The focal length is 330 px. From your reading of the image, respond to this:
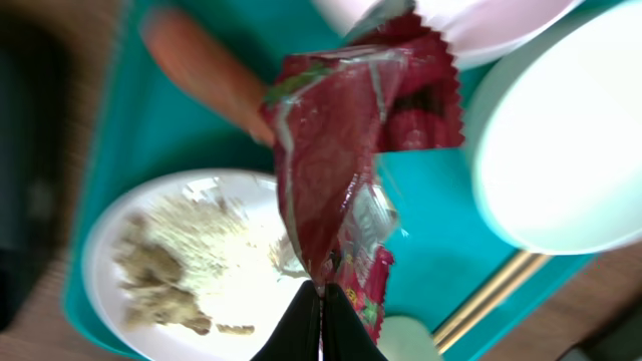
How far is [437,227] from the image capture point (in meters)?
0.216

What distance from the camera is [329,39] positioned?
0.521 ft

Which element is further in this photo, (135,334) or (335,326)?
(135,334)

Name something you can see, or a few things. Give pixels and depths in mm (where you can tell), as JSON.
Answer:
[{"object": "orange carrot", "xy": [202, 70], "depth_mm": 138}, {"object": "red snack wrapper", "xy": [341, 150]}]

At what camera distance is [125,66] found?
0.152 m

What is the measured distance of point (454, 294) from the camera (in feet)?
0.811

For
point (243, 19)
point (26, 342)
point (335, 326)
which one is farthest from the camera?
point (26, 342)

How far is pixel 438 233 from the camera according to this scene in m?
0.218

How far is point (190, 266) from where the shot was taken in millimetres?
202

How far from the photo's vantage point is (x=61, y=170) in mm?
189

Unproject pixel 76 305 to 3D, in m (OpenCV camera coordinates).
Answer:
(-0.168, 0.085, 0.221)

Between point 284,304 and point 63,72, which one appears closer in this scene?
point 63,72

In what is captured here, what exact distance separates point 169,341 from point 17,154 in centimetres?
15.6

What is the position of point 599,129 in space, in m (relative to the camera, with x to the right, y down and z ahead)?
(0.155, -0.029, 0.181)

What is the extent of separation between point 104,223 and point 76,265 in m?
0.047

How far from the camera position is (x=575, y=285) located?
0.821ft

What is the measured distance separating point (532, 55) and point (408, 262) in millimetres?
149

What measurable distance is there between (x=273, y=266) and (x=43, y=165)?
14.0 centimetres
